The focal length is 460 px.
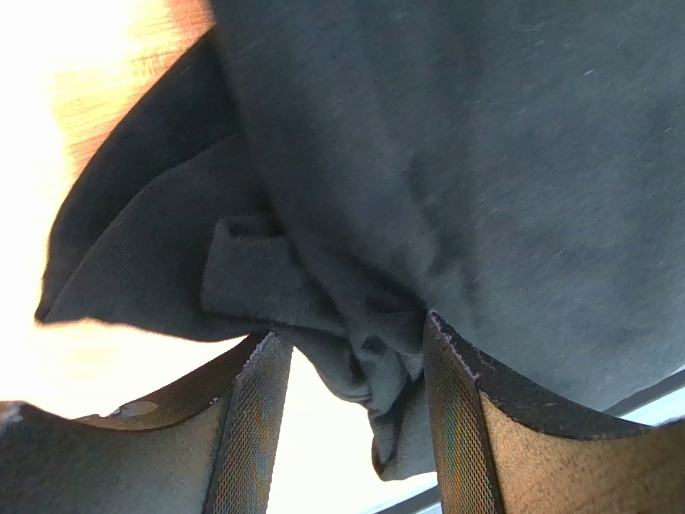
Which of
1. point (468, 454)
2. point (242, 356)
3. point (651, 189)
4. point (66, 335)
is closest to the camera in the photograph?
point (468, 454)

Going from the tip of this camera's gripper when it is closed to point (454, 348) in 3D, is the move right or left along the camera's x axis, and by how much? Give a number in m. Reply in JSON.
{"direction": "right", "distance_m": 0.022}

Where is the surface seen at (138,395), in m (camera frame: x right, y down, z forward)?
(-0.065, 0.045, 0.150)

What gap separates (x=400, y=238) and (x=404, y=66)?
0.047m

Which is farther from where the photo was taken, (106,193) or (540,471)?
(106,193)

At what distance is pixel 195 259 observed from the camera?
0.126m

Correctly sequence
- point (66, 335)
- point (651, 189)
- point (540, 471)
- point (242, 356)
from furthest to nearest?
point (651, 189) > point (66, 335) > point (242, 356) > point (540, 471)

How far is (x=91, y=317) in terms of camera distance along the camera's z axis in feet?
0.418

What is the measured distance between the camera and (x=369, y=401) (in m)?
0.166

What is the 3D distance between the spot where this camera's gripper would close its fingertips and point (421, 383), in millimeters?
41

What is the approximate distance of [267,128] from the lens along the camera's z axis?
111 millimetres

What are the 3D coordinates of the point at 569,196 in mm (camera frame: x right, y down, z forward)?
(75, -20, 150)

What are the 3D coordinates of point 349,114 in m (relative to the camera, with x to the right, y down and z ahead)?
(0.002, -0.035, 0.113)

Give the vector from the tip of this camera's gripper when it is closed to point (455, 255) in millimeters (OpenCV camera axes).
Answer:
(32, -21, -2)

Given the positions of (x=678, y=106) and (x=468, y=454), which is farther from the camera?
(x=678, y=106)

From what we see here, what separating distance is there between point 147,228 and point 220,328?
0.039m

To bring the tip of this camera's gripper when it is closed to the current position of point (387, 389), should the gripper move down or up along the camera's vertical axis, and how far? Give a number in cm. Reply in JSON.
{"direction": "down", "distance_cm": 2.6}

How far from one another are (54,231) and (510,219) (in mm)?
127

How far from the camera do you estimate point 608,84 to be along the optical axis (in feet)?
0.437

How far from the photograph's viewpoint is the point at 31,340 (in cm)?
12.6

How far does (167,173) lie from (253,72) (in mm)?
32

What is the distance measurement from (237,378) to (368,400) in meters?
0.087

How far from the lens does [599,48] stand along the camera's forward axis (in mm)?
126

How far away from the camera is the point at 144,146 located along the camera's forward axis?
0.356ft

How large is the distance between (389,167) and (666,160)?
106mm

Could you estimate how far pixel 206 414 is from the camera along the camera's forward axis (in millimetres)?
71
